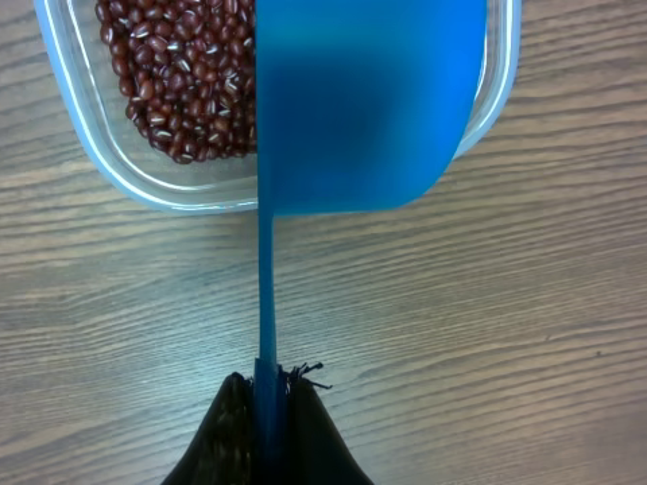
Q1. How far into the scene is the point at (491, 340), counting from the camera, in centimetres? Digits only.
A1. 30.2

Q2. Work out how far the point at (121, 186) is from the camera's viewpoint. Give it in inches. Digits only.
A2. 6.0

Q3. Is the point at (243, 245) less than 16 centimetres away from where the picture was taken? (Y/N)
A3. N

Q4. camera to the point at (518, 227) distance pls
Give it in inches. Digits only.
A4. 10.8

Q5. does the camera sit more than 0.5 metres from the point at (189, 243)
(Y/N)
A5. N

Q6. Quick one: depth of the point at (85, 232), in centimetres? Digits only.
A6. 22.7

